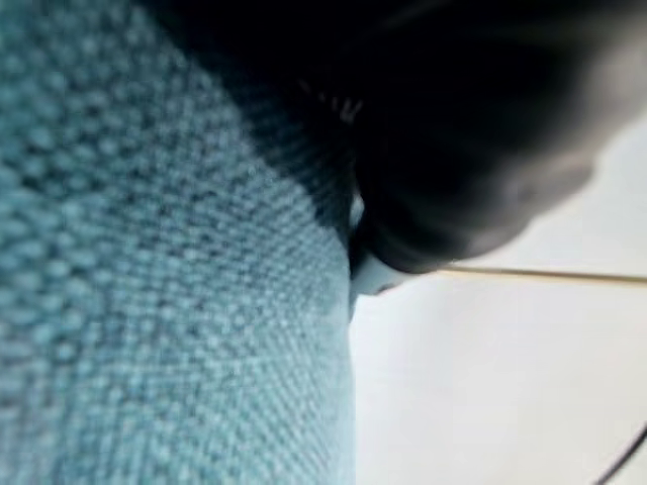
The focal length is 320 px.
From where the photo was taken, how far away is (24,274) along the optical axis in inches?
1.62

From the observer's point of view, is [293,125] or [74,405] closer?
[74,405]

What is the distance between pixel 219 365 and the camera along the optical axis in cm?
6.1

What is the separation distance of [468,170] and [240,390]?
6.3 centimetres

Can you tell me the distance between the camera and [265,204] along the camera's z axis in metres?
0.067

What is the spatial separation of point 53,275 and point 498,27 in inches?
2.81

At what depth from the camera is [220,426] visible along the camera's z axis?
2.38 inches

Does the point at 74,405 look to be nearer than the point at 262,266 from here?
Yes

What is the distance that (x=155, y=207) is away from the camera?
53 millimetres

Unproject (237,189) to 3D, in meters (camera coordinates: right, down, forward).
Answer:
(-0.018, -0.014, 0.063)

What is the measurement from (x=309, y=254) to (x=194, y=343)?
31 millimetres

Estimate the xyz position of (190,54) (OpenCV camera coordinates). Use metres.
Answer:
(-0.024, -0.036, 0.054)

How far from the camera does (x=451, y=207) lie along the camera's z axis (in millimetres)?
68

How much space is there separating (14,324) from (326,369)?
2.47 inches

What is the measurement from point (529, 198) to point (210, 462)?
0.082 metres

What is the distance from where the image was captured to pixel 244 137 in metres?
0.063

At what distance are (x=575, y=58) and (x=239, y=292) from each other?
70 mm

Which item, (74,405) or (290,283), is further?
(290,283)

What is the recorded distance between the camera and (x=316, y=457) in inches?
3.25

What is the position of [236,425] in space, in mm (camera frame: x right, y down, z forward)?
(-19, 33, 63)

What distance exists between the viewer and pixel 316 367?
0.081 m
